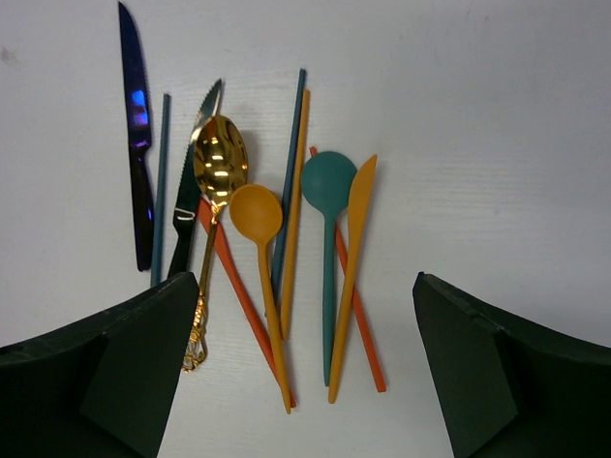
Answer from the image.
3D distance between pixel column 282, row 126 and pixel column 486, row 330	22.5 cm
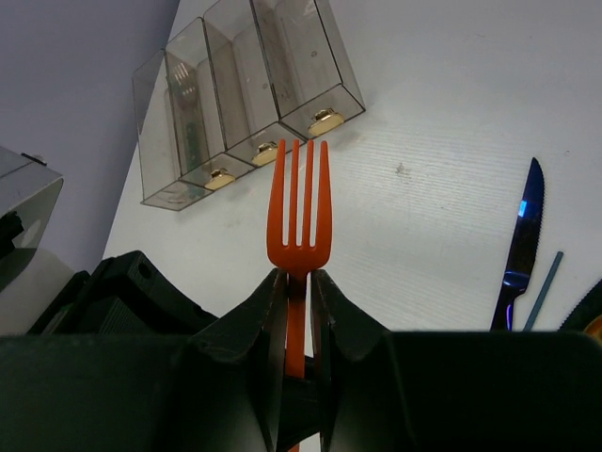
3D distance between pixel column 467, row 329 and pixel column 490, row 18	29.9 cm
